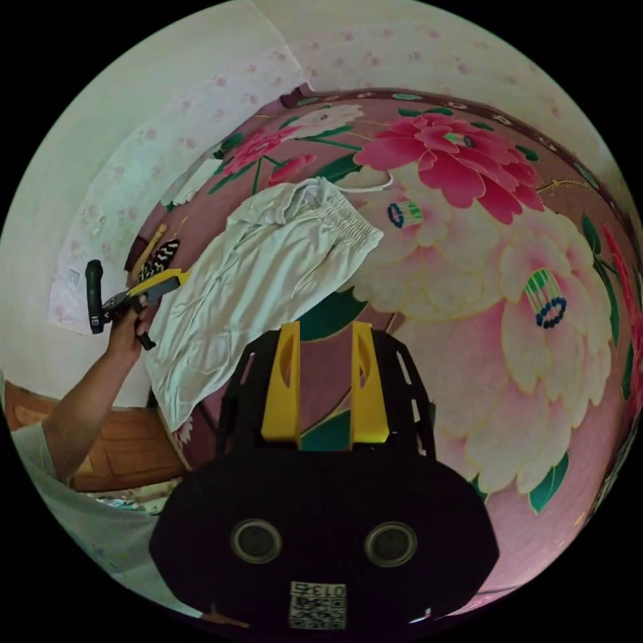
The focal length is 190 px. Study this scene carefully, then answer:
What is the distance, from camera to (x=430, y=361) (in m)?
0.248

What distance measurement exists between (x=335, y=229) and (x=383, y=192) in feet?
0.539

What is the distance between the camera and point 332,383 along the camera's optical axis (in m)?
0.279

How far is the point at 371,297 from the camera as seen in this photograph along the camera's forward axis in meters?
0.310

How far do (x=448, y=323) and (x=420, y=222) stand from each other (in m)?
0.207

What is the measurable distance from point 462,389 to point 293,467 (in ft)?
0.915

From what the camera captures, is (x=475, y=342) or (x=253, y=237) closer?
(x=475, y=342)

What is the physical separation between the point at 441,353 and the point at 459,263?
165 millimetres

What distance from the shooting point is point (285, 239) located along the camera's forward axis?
37.8cm

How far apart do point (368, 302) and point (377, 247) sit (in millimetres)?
115

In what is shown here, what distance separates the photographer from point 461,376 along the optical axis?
0.225 meters

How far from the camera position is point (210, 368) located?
36.0 cm

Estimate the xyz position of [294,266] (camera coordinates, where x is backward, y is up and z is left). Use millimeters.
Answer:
(-355, 106, 51)

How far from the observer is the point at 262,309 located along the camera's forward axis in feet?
1.145

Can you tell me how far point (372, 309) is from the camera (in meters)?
0.302

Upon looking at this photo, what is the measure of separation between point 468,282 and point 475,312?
5.4 centimetres

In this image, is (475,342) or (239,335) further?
(239,335)

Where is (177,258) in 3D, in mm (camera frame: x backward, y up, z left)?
(-641, 268, 603)

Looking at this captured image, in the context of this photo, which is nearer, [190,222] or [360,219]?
[360,219]

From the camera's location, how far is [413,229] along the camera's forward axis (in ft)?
1.046

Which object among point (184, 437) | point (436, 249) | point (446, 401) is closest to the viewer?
point (446, 401)

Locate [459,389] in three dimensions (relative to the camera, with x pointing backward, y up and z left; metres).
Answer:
(-0.219, -0.096, -0.199)

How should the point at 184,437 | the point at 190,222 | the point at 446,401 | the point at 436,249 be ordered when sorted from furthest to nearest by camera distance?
1. the point at 190,222
2. the point at 184,437
3. the point at 436,249
4. the point at 446,401
